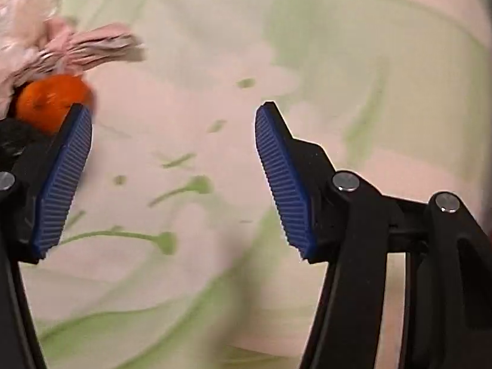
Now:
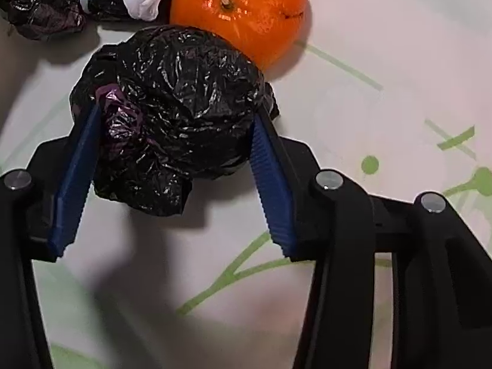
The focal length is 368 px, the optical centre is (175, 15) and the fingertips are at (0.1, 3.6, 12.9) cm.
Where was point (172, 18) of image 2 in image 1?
[17, 115]
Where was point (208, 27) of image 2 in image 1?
[30, 118]
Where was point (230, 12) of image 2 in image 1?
[40, 109]
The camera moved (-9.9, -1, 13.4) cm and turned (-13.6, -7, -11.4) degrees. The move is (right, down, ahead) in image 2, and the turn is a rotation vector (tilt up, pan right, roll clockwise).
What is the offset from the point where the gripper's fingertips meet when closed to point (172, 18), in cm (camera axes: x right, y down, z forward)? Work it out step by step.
Match in image 1: (17, 115)
Lens distortion: too large to triangulate
Estimated depth: about 16.0 cm
Right of the camera = (x - centre x) * depth / focal length = (172 - 175) * 16.0 / 368 = -0.1 cm
Down from the camera = (y - centre y) * depth / focal length = (18 - 15) * 16.0 / 368 = 0.1 cm
Offset = (right, down, depth) - fingertips = (-0.1, 0.1, 16.0) - (0.1, 3.6, 12.9) = (-0.2, -3.5, 3.1) cm
If I closed now, would that point be between the fingertips? no
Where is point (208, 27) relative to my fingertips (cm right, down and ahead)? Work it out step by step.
Match in image 1: (30, 118)
Lens distortion: too large to triangulate
Estimated depth: about 14.5 cm
Right of the camera = (x - centre x) * depth / focal length = (208 - 175) * 14.5 / 368 = 1.3 cm
Down from the camera = (y - centre y) * depth / focal length = (27 - 15) * 14.5 / 368 = 0.5 cm
Offset = (right, down, depth) - fingertips = (1.3, 0.5, 14.5) - (0.1, 3.6, 12.9) = (1.2, -3.1, 1.6) cm
If I closed now, would that point be between the fingertips? no
